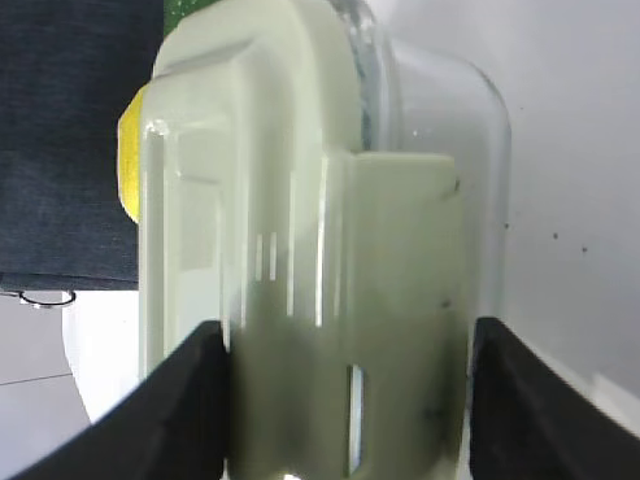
Estimate depth: the surface at (490,301). Report lengths in inches.
about 5.6 inches
what depth is the surface at (208,29) at
Report lengths in inches.
about 4.6 inches
Find the distance between the surface at (504,318) and the camera. Report lengths in inches.
about 5.6 inches
Which object has the greater depth, the surface at (57,135) or the surface at (612,24)?
the surface at (57,135)
What margin of depth does the surface at (184,230) have over the surface at (364,200) in inches?
about 1.8 inches
Could you work out the distance between the surface at (612,24) and the surface at (490,301) in inches?
about 2.5 inches
Calculate the distance from the surface at (208,29) to the surface at (184,230). Report lengths in inches.
about 1.6 inches
